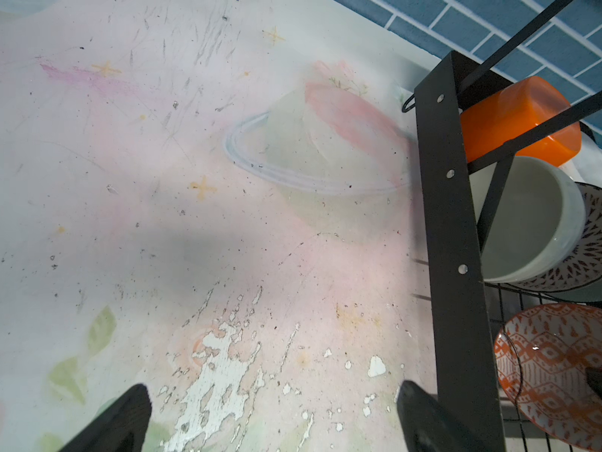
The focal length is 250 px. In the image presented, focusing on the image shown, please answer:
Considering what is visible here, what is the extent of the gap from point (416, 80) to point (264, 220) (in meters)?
0.337

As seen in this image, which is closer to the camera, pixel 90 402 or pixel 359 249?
pixel 90 402

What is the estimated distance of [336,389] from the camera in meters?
0.225

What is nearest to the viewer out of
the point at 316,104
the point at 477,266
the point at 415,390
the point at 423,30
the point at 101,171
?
the point at 415,390

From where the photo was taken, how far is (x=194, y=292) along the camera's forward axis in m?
0.199

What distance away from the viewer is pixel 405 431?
0.285ft

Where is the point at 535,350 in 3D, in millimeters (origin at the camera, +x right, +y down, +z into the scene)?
(240, 122, 285)

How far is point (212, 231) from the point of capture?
0.723ft

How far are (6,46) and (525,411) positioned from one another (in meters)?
0.572

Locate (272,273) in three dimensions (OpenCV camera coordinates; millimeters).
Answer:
(-29, 42, 232)

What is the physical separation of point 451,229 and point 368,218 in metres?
0.080

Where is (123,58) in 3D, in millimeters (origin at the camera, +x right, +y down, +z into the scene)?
(-173, -151, 235)

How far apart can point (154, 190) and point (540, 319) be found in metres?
0.402

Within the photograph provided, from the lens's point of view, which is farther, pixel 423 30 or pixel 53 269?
pixel 423 30

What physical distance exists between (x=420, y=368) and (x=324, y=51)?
1.234 feet

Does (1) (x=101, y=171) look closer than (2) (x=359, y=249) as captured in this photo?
Yes

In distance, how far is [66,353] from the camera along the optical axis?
153mm

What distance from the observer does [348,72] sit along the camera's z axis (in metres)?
0.363

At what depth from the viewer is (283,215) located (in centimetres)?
25.6

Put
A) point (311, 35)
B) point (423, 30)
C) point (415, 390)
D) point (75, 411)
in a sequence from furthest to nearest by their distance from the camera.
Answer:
point (423, 30), point (311, 35), point (75, 411), point (415, 390)

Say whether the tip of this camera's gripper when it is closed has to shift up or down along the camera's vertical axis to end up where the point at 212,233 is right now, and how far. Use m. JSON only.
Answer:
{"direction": "up", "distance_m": 0.049}

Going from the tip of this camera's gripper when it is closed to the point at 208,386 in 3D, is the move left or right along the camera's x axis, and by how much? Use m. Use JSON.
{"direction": "left", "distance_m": 0.061}

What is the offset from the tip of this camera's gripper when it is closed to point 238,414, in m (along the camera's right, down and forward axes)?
(-0.038, 0.082, 0.094)

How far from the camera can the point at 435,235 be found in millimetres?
292

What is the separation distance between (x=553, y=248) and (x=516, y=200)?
47 millimetres

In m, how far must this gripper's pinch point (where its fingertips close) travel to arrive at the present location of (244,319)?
0.126

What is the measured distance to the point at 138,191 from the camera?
20.4 centimetres
